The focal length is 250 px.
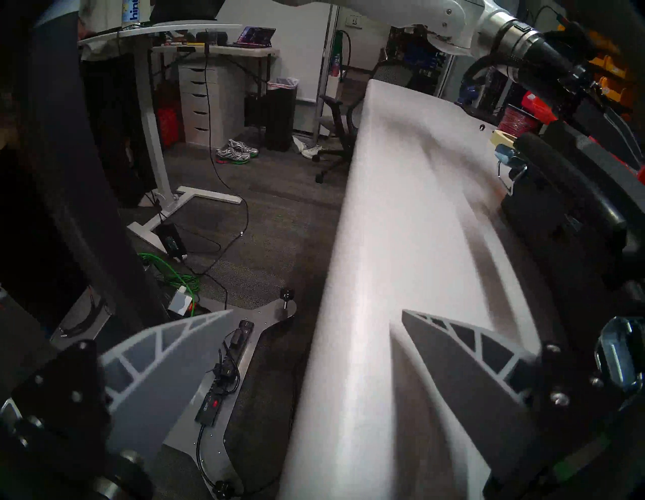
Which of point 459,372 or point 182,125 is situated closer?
point 459,372

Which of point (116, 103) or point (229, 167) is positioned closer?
point (116, 103)

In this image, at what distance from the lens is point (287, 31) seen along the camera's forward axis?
1.899 m

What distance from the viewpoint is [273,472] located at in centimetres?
67.5

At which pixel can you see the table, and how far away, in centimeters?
(401, 244), 17.9 centimeters

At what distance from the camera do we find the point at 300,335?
3.427 ft

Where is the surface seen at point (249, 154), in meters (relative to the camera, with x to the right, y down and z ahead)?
(-0.591, -0.808, 2.057)

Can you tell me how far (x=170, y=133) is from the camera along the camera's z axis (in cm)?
195.3

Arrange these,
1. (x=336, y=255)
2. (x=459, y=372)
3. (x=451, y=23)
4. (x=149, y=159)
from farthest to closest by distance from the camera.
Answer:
1. (x=149, y=159)
2. (x=451, y=23)
3. (x=336, y=255)
4. (x=459, y=372)

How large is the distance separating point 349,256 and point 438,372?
9.4 cm

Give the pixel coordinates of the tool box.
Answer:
(566,209)

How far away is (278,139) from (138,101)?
134.1cm

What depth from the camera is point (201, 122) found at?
6.488 ft

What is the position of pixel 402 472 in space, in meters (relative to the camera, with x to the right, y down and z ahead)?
(0.033, 0.088, 0.081)

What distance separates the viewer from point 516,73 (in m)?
0.216

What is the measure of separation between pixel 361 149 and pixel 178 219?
1.428 metres

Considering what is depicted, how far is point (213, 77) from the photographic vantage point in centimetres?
172.3

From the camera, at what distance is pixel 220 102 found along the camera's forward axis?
188.1 centimetres

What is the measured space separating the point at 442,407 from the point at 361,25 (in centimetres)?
553.5
